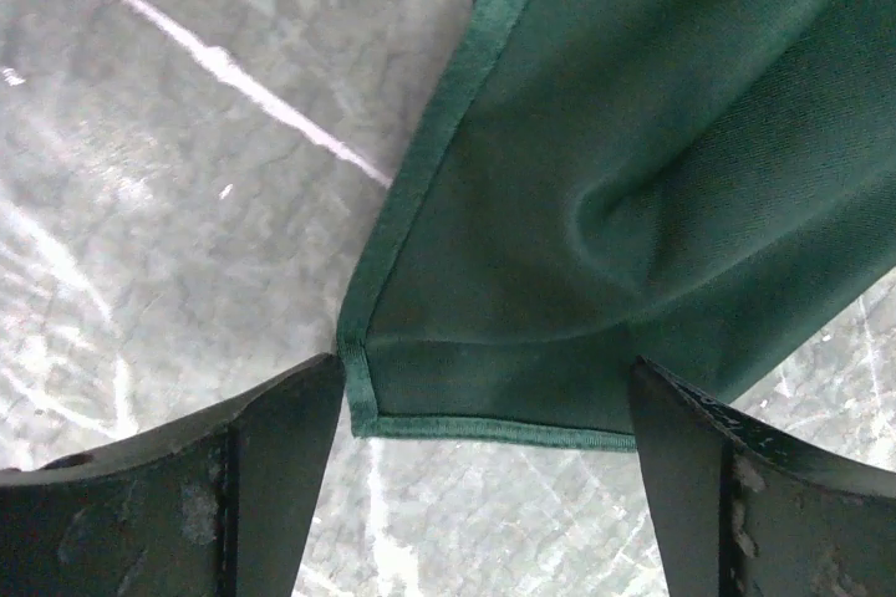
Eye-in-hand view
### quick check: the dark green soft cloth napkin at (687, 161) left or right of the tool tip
right

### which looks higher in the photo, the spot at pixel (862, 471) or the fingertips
the fingertips

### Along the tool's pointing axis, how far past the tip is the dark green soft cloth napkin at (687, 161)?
roughly 2.6 cm

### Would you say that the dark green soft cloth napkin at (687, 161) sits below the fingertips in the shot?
no

